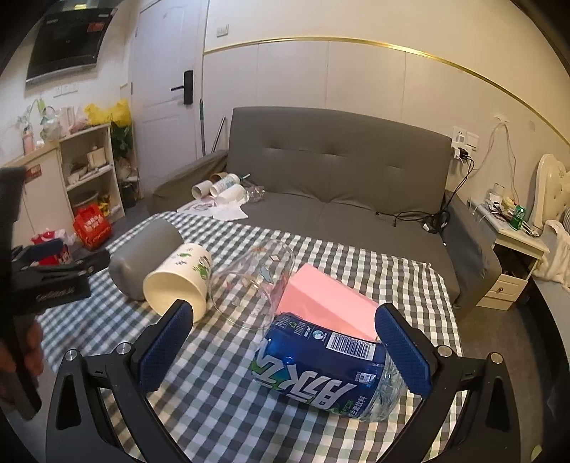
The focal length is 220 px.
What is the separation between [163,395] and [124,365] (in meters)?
0.146

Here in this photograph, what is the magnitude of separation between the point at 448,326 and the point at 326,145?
3.077ft

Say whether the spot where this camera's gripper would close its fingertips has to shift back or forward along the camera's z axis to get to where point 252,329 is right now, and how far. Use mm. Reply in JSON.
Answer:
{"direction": "forward", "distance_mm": 91}

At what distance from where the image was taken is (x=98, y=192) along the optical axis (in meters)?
1.322

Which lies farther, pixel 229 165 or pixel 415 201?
pixel 229 165

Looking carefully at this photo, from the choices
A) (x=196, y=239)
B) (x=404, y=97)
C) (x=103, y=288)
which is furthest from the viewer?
(x=404, y=97)

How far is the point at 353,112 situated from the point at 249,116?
1.790 ft

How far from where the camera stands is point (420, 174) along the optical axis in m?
0.851

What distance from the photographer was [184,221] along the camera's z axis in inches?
16.17

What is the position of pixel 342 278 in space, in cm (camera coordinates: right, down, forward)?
(7.9, 5.3, 29.0)

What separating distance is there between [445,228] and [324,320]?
92.9 centimetres

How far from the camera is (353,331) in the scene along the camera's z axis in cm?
17.0

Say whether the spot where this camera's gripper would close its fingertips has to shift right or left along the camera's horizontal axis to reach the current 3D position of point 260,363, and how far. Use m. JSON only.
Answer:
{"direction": "left", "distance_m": 0.018}

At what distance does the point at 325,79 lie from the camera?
2.903ft

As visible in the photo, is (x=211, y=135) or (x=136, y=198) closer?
(x=211, y=135)

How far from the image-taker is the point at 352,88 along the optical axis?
0.867 meters

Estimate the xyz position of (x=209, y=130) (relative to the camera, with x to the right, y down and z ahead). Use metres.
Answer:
(-0.488, -0.707, 1.242)

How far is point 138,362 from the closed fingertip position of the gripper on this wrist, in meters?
0.091

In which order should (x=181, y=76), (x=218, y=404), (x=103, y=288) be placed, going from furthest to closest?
(x=181, y=76) > (x=103, y=288) > (x=218, y=404)

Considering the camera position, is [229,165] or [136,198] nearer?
[229,165]

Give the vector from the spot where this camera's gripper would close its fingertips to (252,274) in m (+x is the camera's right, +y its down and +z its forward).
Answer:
(-0.045, 0.011, 0.163)

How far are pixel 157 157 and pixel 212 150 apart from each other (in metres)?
0.688

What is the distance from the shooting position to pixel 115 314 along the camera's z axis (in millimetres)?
205

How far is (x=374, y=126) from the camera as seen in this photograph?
858 millimetres

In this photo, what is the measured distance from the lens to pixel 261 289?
0.894ft

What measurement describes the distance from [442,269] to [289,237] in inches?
24.43

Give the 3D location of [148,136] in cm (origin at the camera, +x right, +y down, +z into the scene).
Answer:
(-114.7, -86.5, 143.7)
